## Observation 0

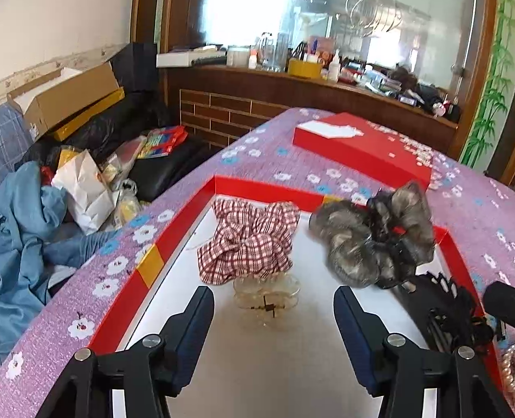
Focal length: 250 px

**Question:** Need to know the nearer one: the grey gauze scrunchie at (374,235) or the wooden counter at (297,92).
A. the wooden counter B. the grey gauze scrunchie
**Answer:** B

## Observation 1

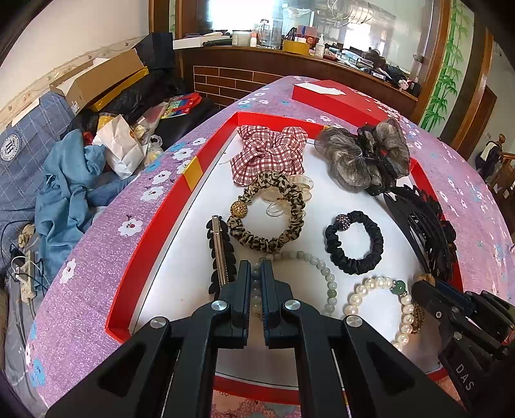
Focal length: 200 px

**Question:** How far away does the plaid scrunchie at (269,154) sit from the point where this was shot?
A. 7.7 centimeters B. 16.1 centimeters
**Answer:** B

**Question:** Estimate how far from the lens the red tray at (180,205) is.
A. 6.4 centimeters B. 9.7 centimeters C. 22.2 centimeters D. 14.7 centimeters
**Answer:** D

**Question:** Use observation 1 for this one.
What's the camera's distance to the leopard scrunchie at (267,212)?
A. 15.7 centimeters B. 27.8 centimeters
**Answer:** A

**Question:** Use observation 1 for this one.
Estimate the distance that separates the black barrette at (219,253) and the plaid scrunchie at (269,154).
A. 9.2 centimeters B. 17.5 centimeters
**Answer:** A

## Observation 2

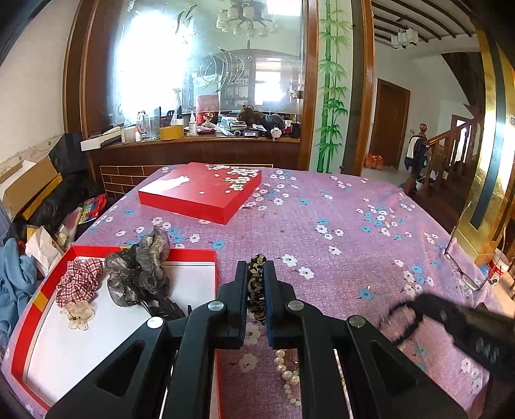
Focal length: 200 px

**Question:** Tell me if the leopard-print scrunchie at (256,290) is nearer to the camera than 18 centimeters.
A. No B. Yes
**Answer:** B

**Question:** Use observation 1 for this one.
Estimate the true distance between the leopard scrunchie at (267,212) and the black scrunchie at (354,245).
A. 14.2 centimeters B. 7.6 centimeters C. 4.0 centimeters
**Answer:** B

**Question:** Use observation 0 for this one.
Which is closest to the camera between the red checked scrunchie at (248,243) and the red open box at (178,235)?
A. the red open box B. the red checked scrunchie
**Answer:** B

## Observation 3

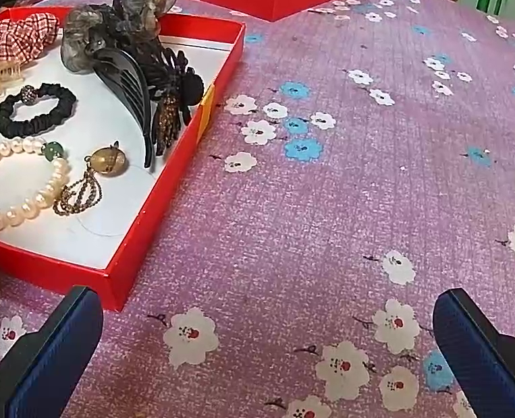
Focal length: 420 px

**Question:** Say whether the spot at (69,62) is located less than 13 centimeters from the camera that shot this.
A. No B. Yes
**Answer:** A

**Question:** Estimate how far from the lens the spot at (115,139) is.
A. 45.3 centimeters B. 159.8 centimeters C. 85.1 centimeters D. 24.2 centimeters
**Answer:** D

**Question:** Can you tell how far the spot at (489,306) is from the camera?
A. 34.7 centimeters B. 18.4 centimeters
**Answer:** B

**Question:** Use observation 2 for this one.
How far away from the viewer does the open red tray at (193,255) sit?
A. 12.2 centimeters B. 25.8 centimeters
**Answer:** B

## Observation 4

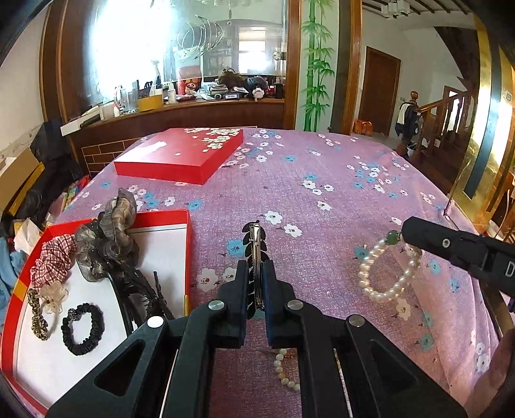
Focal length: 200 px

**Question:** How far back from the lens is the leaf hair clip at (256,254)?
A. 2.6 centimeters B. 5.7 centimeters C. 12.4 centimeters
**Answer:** C

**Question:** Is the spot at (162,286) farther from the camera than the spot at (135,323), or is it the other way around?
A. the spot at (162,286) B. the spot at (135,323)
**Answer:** A

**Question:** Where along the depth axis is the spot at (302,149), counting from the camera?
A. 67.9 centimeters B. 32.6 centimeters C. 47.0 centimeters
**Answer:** C

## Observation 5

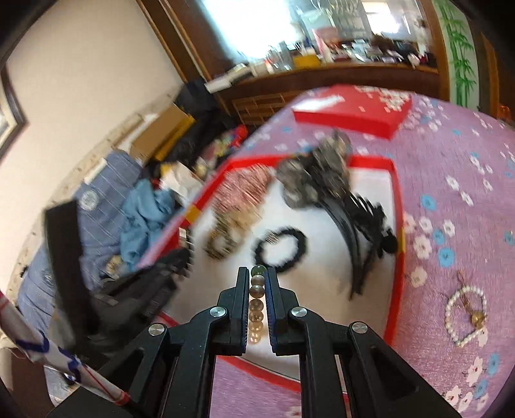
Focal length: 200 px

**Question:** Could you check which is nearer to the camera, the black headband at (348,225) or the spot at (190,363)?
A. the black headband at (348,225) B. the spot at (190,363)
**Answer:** B

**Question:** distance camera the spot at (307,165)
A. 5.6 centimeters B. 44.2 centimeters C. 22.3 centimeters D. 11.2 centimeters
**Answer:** C

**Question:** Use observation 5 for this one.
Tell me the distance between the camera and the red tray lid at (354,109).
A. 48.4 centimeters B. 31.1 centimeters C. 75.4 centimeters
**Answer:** B

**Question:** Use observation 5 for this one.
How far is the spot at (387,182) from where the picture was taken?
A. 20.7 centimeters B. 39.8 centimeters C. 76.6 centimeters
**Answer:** A

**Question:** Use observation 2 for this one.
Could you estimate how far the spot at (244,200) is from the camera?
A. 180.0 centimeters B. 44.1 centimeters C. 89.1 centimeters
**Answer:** B

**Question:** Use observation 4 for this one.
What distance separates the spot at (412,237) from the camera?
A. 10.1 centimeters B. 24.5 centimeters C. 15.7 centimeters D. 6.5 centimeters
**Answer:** A

